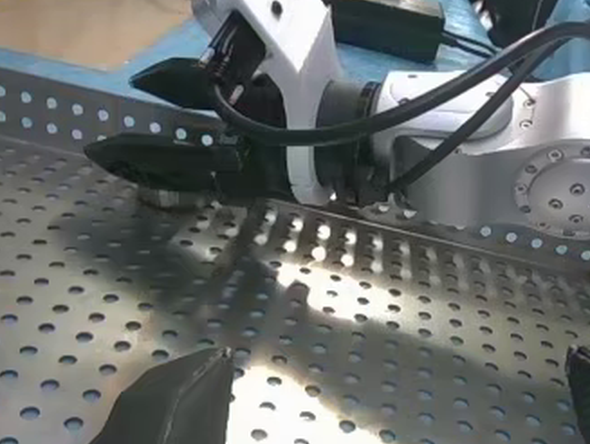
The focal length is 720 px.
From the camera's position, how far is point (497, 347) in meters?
0.312

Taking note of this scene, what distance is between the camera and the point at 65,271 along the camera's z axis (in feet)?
1.016

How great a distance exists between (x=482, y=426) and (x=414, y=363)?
0.041 meters

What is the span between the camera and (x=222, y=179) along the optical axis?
35.0 cm

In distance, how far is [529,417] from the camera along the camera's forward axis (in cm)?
27.6

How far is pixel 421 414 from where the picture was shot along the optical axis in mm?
263

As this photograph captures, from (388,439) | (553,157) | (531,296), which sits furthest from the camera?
(531,296)

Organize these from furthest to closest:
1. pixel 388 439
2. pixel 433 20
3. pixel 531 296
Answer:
1. pixel 433 20
2. pixel 531 296
3. pixel 388 439

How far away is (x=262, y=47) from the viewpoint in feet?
1.014

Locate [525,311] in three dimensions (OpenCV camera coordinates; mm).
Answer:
(115, 45, 349)

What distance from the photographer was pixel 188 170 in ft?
1.153

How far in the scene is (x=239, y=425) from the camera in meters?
0.244

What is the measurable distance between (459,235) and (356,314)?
114 mm

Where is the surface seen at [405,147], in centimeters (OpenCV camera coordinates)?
(4.9, -3.2, 32.0)

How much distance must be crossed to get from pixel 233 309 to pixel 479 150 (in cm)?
12.6

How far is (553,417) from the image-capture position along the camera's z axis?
10.92 inches

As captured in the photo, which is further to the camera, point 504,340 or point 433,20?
point 433,20

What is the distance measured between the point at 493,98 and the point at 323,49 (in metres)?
0.085

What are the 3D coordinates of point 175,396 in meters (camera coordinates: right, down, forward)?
(-0.014, 0.020, 0.080)

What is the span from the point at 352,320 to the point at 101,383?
0.113m

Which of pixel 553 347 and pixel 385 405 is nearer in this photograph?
pixel 385 405

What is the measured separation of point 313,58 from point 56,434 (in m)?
0.194
